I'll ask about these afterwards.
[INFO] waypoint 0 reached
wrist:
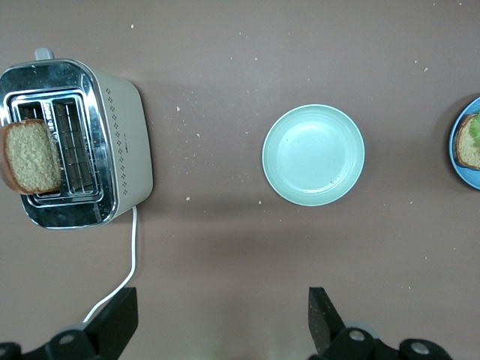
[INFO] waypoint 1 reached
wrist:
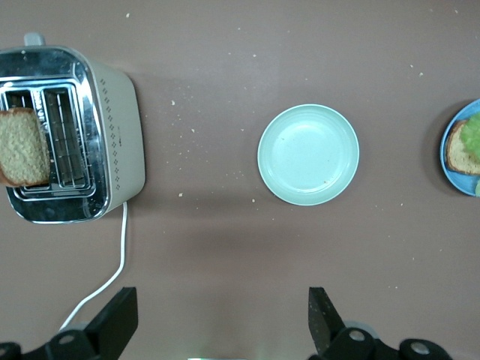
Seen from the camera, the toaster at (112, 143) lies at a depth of 43.4 centimetres.
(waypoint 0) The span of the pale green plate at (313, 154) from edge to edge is 19.8 centimetres.
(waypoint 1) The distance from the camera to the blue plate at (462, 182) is 58.6 centimetres.
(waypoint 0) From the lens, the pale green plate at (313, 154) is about 58.1 centimetres away.
